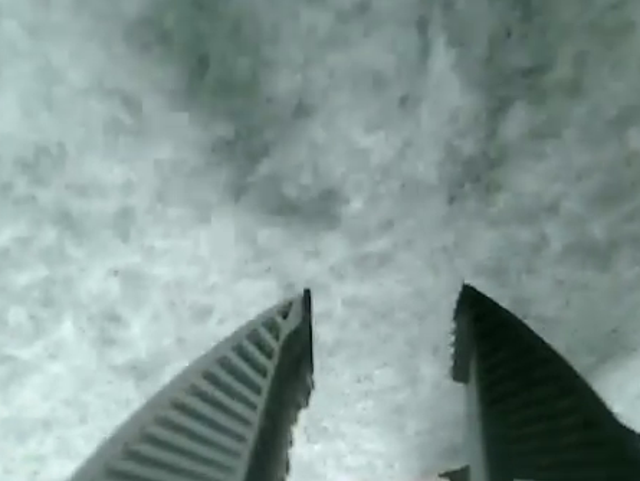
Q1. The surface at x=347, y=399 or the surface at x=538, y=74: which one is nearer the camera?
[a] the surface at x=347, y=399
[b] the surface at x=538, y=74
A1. [b] the surface at x=538, y=74

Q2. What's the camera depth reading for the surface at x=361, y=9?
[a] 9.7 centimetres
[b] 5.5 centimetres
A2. [a] 9.7 centimetres

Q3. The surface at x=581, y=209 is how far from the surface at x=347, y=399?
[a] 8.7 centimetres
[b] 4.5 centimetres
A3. [a] 8.7 centimetres

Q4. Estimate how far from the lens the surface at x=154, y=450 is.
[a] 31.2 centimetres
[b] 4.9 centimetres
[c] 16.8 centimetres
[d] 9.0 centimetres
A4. [d] 9.0 centimetres

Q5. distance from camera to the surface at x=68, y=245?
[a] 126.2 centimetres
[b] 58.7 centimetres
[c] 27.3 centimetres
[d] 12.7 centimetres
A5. [d] 12.7 centimetres

